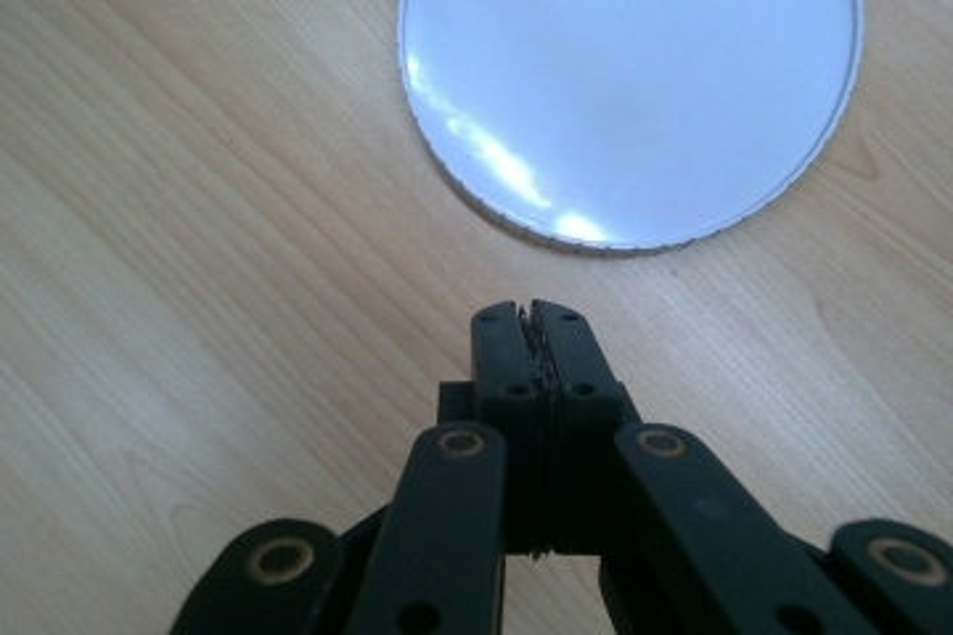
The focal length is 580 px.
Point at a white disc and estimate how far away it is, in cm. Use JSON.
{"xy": [631, 107], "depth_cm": 21.3}
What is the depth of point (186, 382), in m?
0.23
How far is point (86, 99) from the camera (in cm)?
24.1
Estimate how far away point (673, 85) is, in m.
0.21
